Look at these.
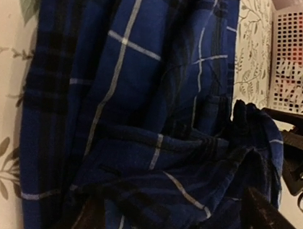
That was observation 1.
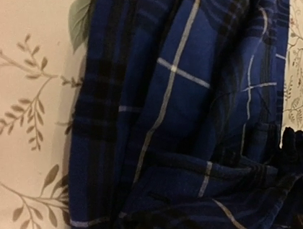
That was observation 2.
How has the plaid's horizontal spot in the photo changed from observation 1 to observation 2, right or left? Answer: right
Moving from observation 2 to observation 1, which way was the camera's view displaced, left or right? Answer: right
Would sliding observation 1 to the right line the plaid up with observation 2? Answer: yes
